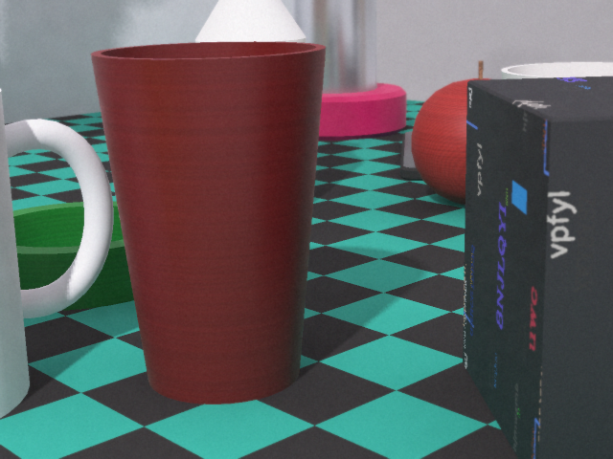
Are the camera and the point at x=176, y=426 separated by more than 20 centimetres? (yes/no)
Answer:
yes
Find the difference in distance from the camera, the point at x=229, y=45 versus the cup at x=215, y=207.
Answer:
5.2 centimetres
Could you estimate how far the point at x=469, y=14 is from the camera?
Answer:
378.6 centimetres
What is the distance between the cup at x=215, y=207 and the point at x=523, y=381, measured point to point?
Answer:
10.0 centimetres
